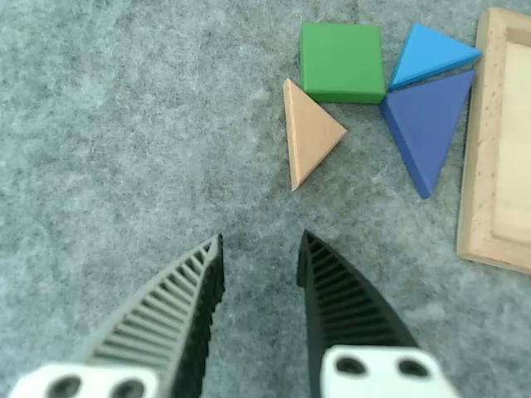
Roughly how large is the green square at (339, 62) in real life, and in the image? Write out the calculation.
Actual size: about 3.5 cm
Edge pixels: (301, 62), (382, 64)
Apparent size = sqrt((382 - 301)^2 + (64 - 62)^2) = 81 px
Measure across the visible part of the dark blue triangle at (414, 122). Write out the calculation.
Actual size: about 3.1 cm
Edge pixels: (380, 110), (452, 135)
Apparent size = sqrt((452 - 380)^2 + (135 - 110)^2) = 76 px
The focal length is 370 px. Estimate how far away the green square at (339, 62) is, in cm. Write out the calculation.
Depth = focal length * actual size / apparent size = 370 * 3.5 / 81 = 16.0 cm
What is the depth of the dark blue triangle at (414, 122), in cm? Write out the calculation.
Depth = focal length * actual size / apparent size = 370 * 3.1 / 76 = 15.1 cm
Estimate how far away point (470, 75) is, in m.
0.169
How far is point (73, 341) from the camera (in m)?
0.134
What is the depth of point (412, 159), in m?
0.157
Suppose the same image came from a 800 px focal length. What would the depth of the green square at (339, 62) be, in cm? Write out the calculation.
Depth = focal length * actual size / apparent size = 800 * 3.5 / 81 = 34.6 cm
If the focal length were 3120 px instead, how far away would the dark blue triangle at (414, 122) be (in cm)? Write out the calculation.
Depth = focal length * actual size / apparent size = 3120 * 3.1 / 76 = 127.3 cm
